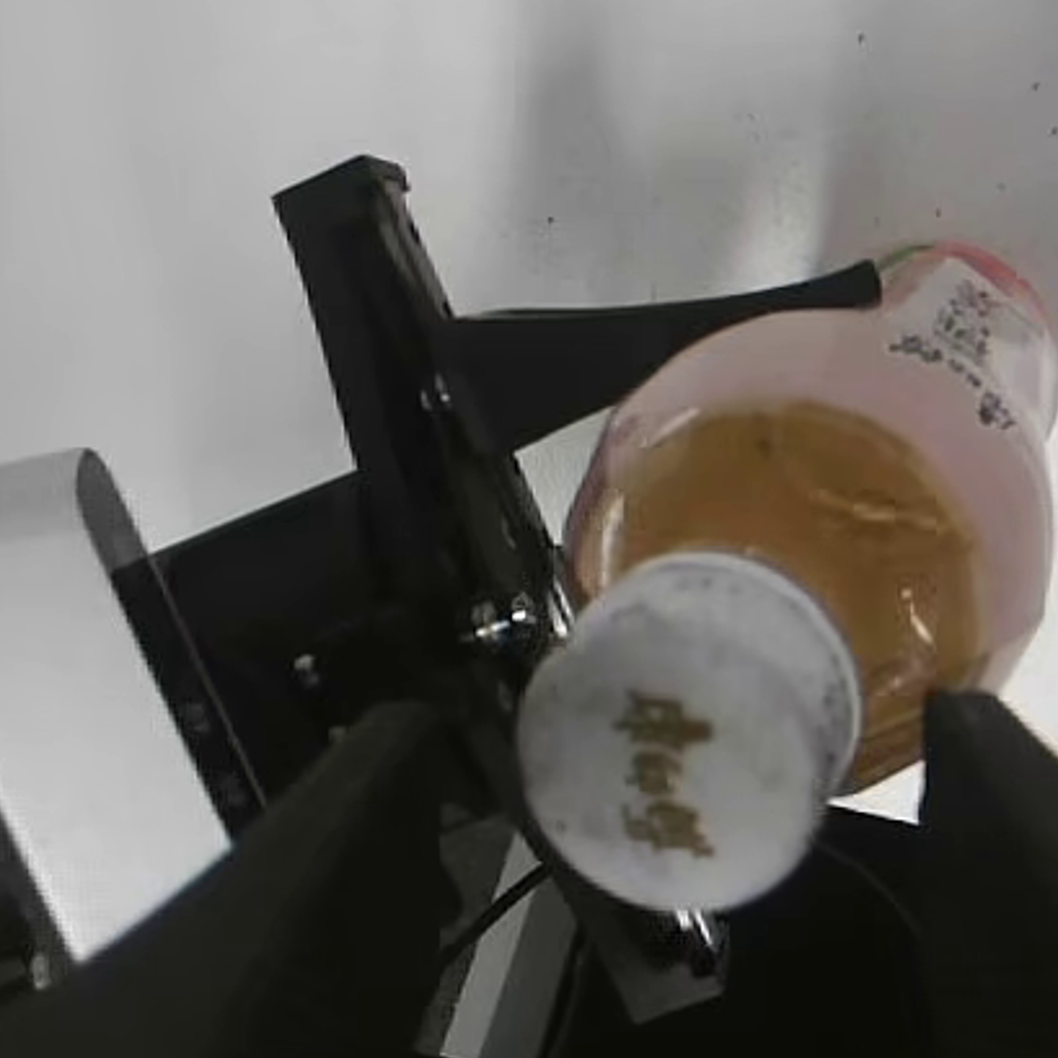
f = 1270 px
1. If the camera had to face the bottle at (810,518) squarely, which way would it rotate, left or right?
Right
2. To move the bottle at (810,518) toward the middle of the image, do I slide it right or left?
Left
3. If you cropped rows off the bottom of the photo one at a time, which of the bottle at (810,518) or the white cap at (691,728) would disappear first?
The white cap
